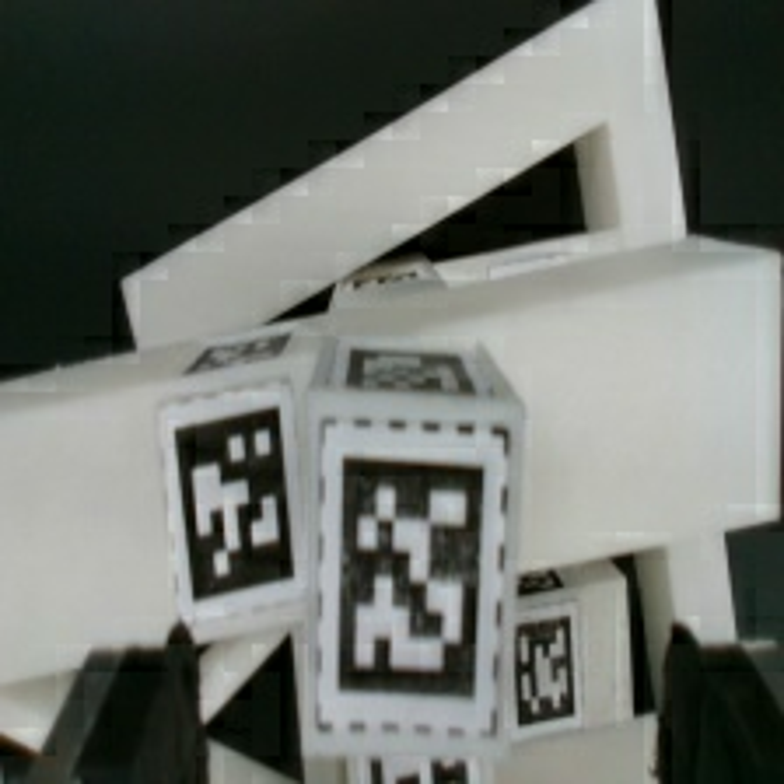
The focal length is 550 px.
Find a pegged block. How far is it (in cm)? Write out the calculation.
Position in the image: (414, 512)
Edge pixels: (311, 546), (511, 548)
Apparent size = √((511 - 311)² + (548 - 546)²) = 200 px
Actual size ≈ 2.7 cm
Distance = focal length × actual size / apparent size = 550 × 2.7 / 200 = 7.4 cm
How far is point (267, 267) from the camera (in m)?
0.17
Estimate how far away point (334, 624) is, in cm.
7.7
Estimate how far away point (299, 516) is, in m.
0.11
